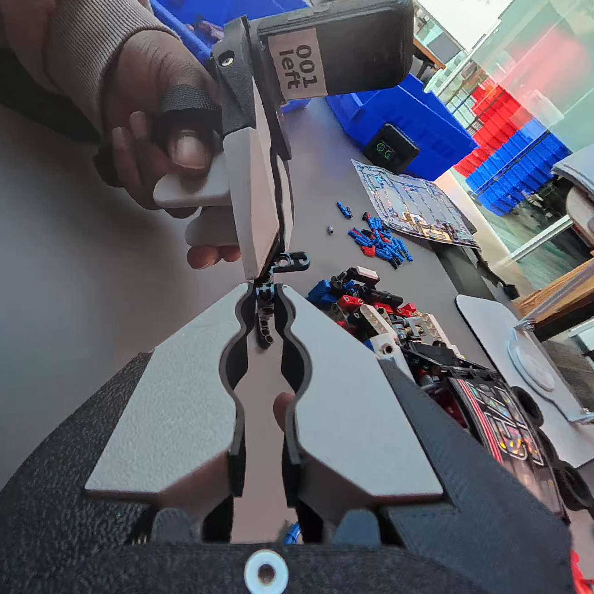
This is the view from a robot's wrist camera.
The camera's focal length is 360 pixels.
Let me know how far beyond pixel (511, 464) pixel (417, 367) sits along the viewing direction.
[1] 1.6 inches [2] 2.4 inches
Answer: [1] 1.6 inches
What's the distance to pixel (224, 290) from the camera position?
[1] 10.2 inches [2] 5.9 inches
Answer: [1] 10.2 inches
What's the distance from my viewpoint to pixel (454, 15)?
[1] 108.1 inches [2] 67.7 inches [3] 172.6 inches [4] 42.4 inches
Answer: [1] 108.1 inches
pixel (197, 364) vs pixel (74, 132), which is further away
[1] pixel (74, 132) [2] pixel (197, 364)
Answer: [1] pixel (74, 132)
